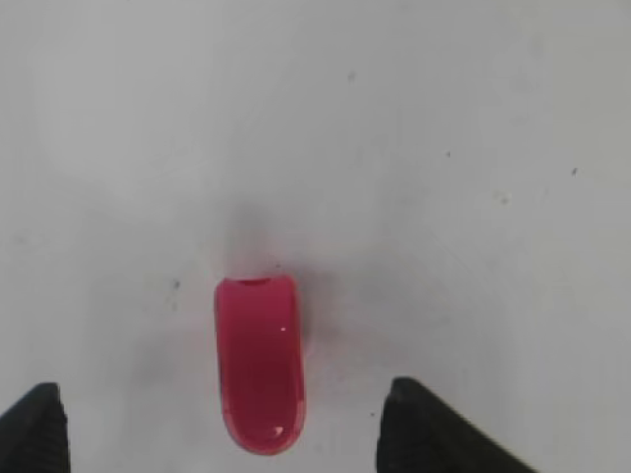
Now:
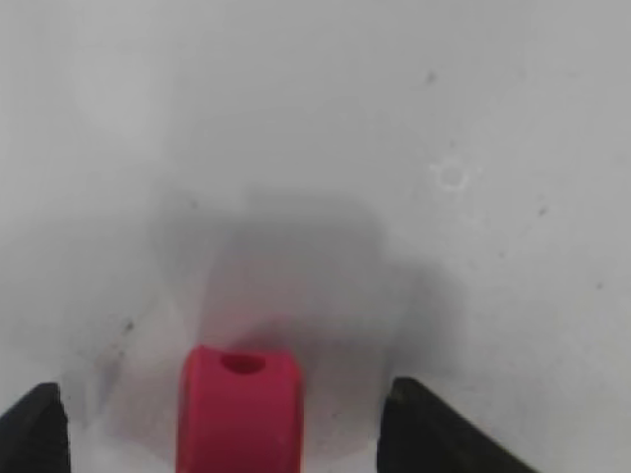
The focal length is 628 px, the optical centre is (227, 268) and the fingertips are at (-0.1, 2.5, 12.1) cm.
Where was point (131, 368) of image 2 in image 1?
[181, 312]
